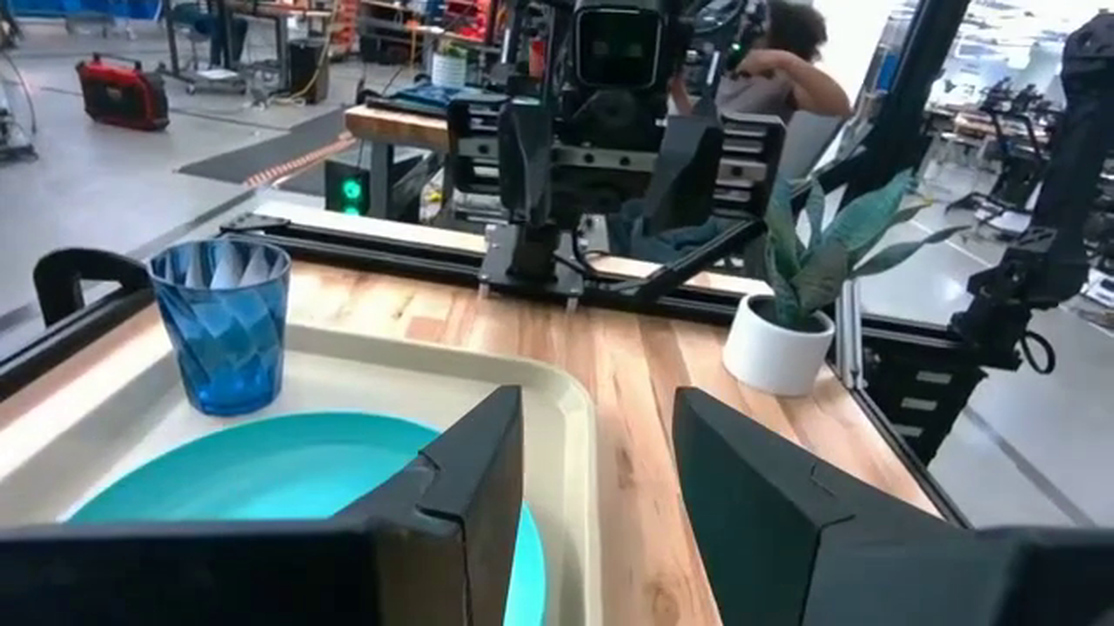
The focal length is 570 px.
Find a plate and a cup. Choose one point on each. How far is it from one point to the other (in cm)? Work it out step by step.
Plate: at (284, 468), depth ≈ 37.1 cm
Cup: at (227, 364), depth ≈ 40.4 cm
Offset in the image plane ≈ 8.8 cm
Depth offset = 40.4 − 37.1 = 3.3 cm
Straight-line distance = √(offset in the image plane² + depth offset²) = √(8.8² + 3.3²) = 9.4 cm
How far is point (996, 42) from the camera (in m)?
3.928
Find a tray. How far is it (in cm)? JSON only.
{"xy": [354, 372], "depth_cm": 49.8}
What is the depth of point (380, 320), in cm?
58.5
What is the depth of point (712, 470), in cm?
8.4
